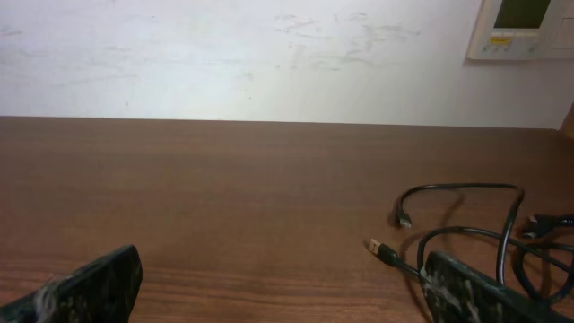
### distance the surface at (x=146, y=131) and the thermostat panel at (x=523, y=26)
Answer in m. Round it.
Straight line: 0.74 m.

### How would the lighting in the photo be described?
Moderate indoor lighting with soft shadows

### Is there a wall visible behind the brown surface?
Yes, a wall is visible behind the brown surface.

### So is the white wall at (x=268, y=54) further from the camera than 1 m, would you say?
No

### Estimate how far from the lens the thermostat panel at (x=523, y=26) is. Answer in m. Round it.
Roughly 0.53 m.

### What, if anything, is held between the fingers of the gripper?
The gripper is not holding anything between its fingers.

